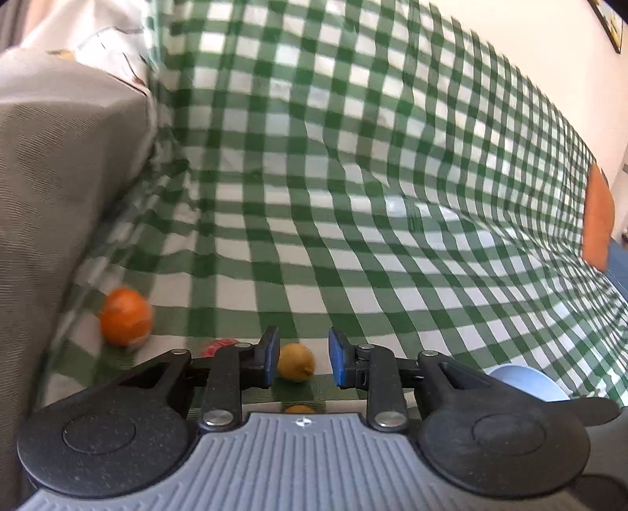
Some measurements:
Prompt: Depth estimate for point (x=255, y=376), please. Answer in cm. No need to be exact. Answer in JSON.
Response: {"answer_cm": 9}

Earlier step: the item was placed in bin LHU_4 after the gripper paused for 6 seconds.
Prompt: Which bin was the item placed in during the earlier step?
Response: Bin LHU_4

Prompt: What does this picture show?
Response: It shows a gripper's view of a green and white checked cloth with a few small, colourful, fruit-like items on it.

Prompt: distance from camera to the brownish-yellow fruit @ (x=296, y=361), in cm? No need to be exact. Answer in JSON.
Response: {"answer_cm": 18}

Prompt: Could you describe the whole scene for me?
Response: A robot gripper with dark jaws reaches over a green and white checked cloth. Near it are a round orange item, something red, a brownish-yellow fruit-like item and a pale blue rounded object. A grey fabric surface is on the left, and a pale wall is behind on the right.

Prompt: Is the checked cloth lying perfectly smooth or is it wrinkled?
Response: Wrinkled

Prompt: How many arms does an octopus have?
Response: Eight

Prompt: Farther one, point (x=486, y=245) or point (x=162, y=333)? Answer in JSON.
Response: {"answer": "point (x=486, y=245)"}

